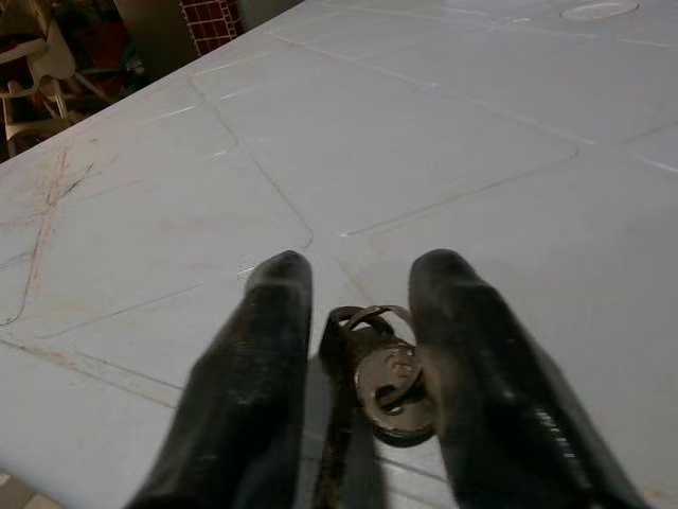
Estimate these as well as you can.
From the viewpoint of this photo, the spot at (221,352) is 6 cm away.
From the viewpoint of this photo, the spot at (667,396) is 9 cm away.
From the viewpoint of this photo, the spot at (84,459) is 10 cm away.
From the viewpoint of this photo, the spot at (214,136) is 26 cm away.
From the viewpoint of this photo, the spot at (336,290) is 13 cm away.
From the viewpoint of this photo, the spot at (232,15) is 129 cm away.
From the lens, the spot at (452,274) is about 9 cm away.
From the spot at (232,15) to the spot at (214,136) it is 124 cm.
